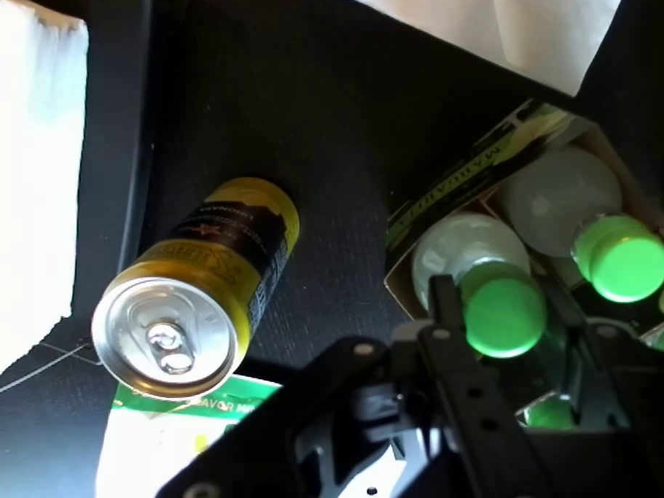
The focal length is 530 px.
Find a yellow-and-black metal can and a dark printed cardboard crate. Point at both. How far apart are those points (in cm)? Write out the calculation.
Yellow-and-black metal can: at (199, 276), depth ≈ 20.2 cm
Dark printed cardboard crate: at (469, 177), depth ≈ 26.9 cm
Offset across the image ≈ 12.0 cm
Depth offset = 26.9 - 20.2 = 6.7 cm
Distance = √(offset across the image² + depth offset²) = √(12.0² + 6.7²) = 13.7 cm
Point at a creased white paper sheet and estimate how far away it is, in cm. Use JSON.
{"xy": [512, 28], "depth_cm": 28.9}
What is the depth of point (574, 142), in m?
0.237
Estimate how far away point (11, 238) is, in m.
0.244
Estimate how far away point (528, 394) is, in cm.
20.4
